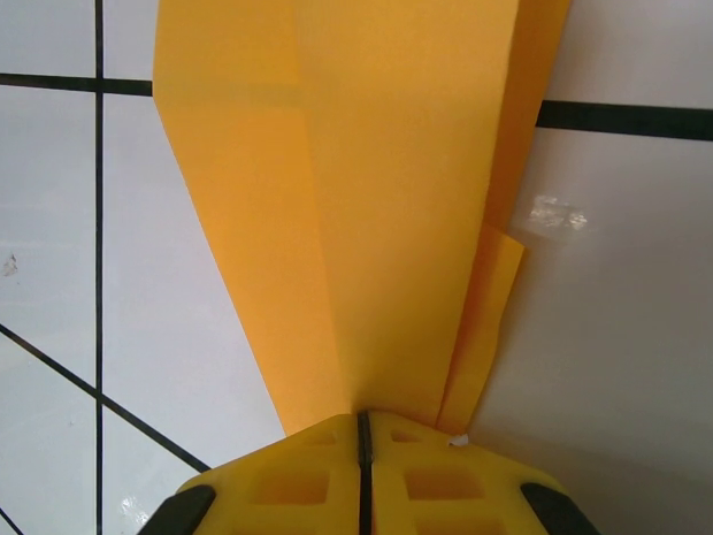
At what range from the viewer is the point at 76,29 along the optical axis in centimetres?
13.3

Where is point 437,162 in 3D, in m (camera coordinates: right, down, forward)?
(0.013, -0.017, 0.072)

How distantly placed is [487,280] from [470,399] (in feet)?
0.07

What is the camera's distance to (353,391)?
8.9cm

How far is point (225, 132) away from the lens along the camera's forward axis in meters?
0.10

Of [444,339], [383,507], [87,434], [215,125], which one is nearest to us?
[383,507]

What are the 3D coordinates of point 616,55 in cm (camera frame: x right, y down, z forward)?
(3.6, -3.0, 6.3)

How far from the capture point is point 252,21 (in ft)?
0.30

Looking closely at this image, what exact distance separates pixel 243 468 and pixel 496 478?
0.04m

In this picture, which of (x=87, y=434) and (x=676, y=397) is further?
(x=87, y=434)

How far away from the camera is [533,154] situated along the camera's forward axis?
70mm

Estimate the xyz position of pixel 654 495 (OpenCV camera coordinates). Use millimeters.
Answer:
(45, 34, 67)

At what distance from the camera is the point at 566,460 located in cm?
7.4

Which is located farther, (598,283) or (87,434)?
(87,434)

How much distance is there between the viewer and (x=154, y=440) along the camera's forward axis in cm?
13.9

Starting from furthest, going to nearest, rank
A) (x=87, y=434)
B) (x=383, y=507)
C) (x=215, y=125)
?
(x=87, y=434), (x=215, y=125), (x=383, y=507)

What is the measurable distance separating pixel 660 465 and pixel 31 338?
0.20m

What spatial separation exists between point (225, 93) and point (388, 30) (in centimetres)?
4.2

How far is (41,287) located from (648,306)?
18.8 cm

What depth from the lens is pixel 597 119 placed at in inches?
2.57

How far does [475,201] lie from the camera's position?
0.07 meters

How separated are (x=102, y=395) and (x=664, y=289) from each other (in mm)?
162

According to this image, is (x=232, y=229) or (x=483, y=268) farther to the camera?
(x=232, y=229)
